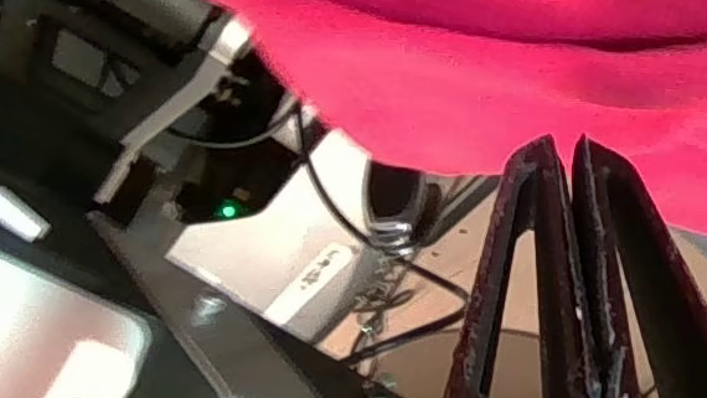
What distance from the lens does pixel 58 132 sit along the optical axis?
35.2 cm

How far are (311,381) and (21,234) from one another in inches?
4.12

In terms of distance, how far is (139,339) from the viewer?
266 mm

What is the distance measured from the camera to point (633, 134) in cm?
12.6

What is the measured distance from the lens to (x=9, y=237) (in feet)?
0.852

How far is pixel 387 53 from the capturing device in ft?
0.446

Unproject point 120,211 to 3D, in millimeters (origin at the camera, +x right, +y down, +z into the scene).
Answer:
(-88, 4, 332)

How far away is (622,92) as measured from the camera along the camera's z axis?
118 millimetres

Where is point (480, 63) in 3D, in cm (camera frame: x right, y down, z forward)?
(2.1, -2.2, 12.8)

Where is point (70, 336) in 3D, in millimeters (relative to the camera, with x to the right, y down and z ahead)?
(-80, 39, 252)

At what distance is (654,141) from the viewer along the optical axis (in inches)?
4.98

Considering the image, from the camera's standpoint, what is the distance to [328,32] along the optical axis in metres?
0.140

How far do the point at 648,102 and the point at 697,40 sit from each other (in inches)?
0.48

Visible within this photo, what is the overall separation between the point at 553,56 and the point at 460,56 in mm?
16

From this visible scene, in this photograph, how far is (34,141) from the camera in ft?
1.096
